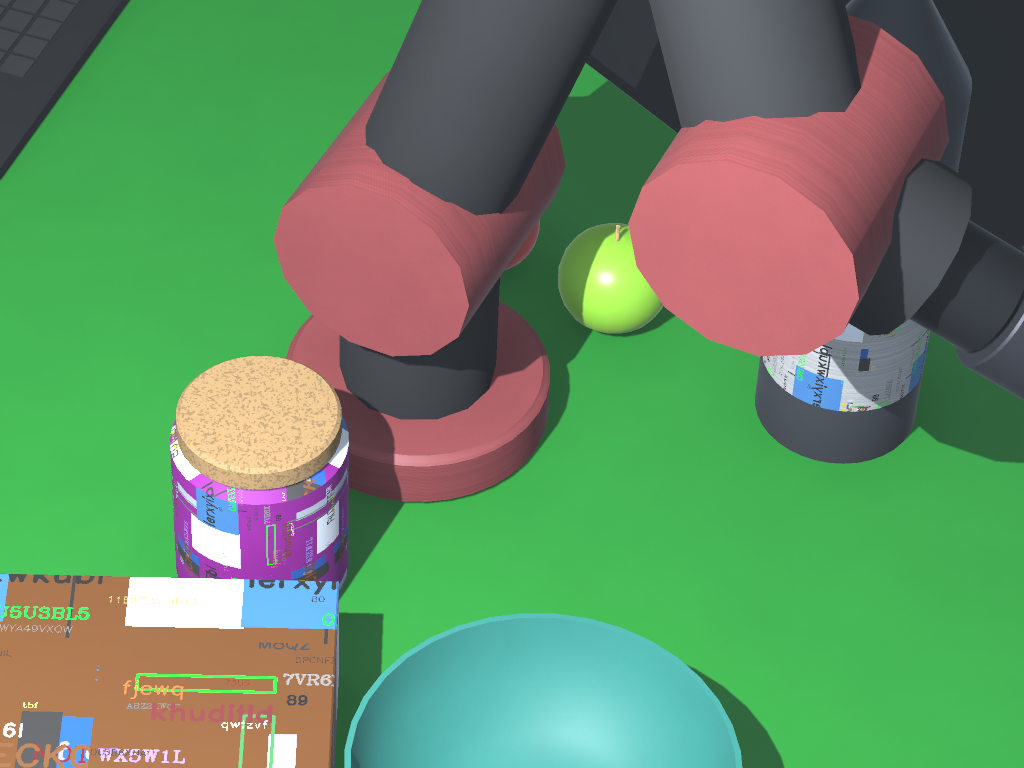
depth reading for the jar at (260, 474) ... 162 cm
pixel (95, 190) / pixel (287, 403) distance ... 33 cm
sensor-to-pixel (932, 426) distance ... 182 cm
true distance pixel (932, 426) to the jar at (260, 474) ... 41 cm
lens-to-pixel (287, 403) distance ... 165 cm
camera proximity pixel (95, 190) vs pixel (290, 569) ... pixel (290, 569)
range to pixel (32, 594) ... 162 cm
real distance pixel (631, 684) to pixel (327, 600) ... 15 cm
